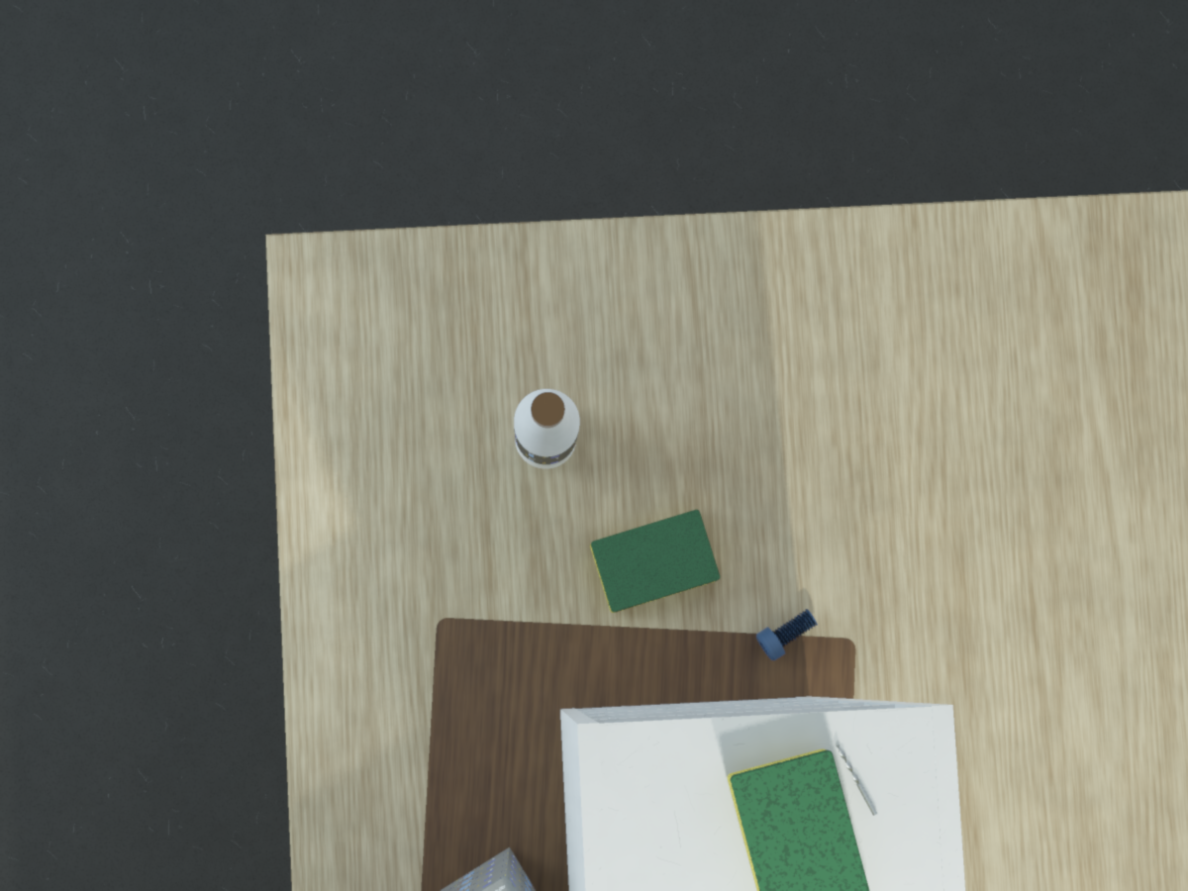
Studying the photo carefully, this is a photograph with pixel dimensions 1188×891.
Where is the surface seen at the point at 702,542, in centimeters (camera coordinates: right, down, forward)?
(10.4, 9.3, 208.3)

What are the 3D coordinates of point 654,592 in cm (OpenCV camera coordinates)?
(5.8, 14.1, 207.6)

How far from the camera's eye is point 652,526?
208.3 centimetres

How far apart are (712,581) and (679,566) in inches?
1.36

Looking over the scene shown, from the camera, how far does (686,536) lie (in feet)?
6.835

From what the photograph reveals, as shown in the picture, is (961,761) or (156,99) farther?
(156,99)

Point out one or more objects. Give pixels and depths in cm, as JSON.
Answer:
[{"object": "bolt", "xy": [785, 634], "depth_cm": 207.9}, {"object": "bottle", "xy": [545, 428], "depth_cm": 190.7}]

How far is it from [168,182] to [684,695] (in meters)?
1.356

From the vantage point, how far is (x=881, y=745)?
4.546 feet

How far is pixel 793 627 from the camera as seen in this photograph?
6.828 ft

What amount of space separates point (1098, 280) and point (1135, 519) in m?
0.239

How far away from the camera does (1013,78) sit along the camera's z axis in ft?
10.295

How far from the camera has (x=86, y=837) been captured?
9.784 feet

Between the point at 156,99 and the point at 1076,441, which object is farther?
the point at 156,99

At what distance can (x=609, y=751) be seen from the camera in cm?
138.0

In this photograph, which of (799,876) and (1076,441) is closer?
(799,876)

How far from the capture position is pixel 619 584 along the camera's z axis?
2076 millimetres

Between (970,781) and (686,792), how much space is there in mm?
784
